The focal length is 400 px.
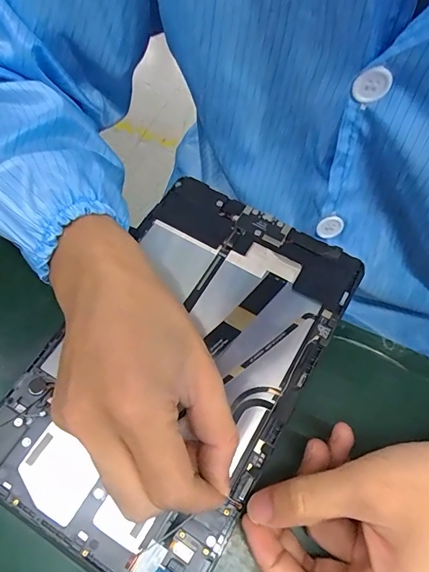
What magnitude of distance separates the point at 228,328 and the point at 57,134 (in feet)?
0.558

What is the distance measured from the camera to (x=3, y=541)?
219mm

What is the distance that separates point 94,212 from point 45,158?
0.041 meters

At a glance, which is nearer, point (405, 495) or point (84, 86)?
point (405, 495)

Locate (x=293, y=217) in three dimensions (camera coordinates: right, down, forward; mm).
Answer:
(61, -53, 321)

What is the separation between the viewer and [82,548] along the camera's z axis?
198 mm

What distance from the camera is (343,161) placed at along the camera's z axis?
272 millimetres

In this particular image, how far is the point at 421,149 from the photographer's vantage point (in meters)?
0.243

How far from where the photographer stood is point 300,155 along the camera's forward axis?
0.978 ft

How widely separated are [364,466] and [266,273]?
0.445ft

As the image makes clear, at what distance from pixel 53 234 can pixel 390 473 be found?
0.207 m

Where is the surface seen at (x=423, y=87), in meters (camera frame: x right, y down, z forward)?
(0.109, -0.103, 0.222)

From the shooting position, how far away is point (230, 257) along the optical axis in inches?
11.09

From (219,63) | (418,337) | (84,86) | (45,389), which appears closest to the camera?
(45,389)

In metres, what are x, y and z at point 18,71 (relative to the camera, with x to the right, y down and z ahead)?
(-0.131, -0.143, 0.274)

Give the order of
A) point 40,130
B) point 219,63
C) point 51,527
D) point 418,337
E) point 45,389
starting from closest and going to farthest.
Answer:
point 51,527 < point 45,389 < point 40,130 < point 219,63 < point 418,337

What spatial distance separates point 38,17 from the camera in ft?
0.865

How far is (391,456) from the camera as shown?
0.183 m

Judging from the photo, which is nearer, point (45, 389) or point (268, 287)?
point (45, 389)

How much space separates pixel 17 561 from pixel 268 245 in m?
0.248

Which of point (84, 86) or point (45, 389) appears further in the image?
point (84, 86)

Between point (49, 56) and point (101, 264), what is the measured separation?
0.544 feet

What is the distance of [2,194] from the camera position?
23.0 centimetres
